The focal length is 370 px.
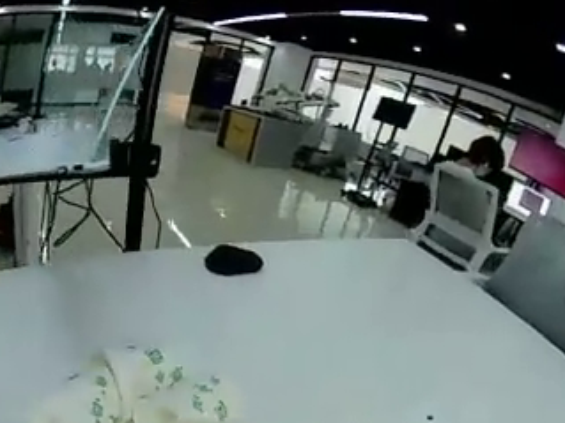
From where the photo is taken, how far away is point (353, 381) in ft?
1.397

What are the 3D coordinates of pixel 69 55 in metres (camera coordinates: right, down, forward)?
(-3.425, -2.833, 5.120)

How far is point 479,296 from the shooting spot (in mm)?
834

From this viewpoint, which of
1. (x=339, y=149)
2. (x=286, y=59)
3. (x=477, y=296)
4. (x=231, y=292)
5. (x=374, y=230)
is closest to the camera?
(x=231, y=292)

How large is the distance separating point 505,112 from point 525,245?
4557 millimetres

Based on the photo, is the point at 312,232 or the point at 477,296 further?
the point at 312,232

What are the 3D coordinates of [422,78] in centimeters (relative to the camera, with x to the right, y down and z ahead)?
(221.3, -229.2, 556.3)

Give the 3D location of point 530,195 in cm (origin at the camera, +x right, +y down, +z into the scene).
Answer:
(189.7, -24.1, 244.3)

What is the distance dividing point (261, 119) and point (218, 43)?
2.294 m

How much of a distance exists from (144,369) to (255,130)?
475.2cm

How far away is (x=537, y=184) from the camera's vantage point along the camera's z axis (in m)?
2.476

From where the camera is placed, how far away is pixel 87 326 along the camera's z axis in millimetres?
397

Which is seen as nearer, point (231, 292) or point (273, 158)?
point (231, 292)

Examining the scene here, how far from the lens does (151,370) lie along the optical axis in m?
0.287

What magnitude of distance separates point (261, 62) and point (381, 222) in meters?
3.767

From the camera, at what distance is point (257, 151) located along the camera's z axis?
4.919m

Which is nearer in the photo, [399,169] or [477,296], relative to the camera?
[477,296]

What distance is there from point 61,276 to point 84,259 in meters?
0.064

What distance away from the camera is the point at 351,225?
367.8 centimetres

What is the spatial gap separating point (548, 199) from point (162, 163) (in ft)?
12.757

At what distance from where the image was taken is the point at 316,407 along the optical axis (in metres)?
0.369

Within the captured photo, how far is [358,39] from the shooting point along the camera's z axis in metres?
5.763

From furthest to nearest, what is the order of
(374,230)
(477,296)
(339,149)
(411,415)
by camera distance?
(339,149), (374,230), (477,296), (411,415)
